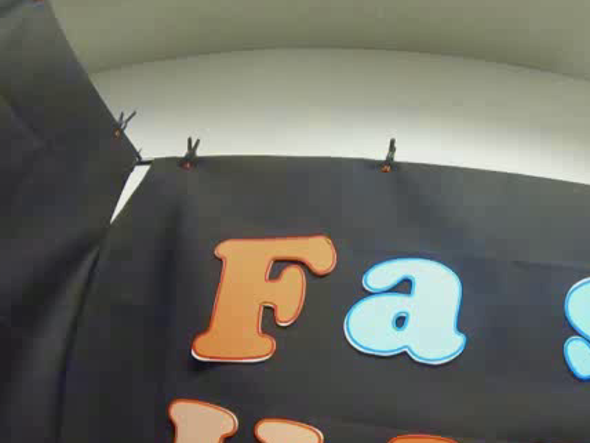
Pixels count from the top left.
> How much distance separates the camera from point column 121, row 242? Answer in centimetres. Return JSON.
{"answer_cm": 100.7}
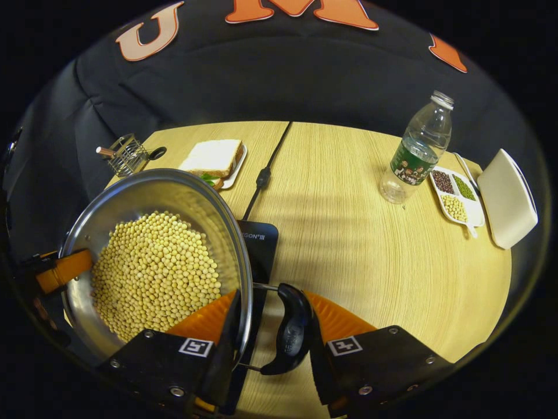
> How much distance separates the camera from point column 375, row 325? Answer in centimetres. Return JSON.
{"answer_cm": 18.6}
